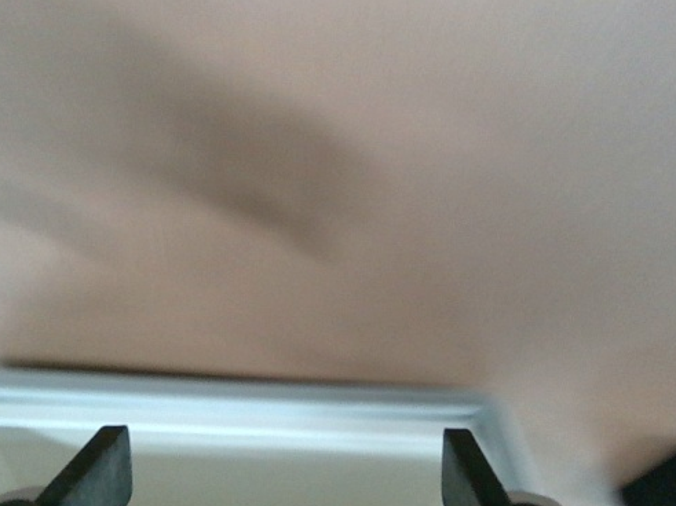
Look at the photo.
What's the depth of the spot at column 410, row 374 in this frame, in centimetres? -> approximately 28.5 centimetres
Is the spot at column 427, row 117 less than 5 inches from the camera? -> nope
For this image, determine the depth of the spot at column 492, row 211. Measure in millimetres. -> approximately 219 millimetres
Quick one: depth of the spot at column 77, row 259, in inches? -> approximately 9.0 inches
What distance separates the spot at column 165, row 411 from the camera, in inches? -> approximately 10.4 inches
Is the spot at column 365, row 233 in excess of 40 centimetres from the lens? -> nope
